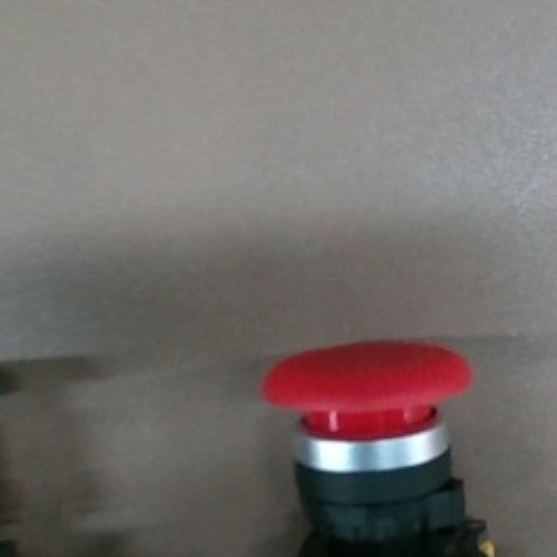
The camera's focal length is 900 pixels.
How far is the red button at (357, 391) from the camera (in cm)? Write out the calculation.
Physical span ~ 3.9 cm
Edges: (263, 391), (463, 391)
Span in the image = 463 - 263 = 200 px
Distance = focal length * physical span / span in the image = 900 * 3.9 / 200 = 17.6 cm
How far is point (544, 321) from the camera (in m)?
0.195
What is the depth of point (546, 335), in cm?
19.5
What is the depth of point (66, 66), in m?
0.199
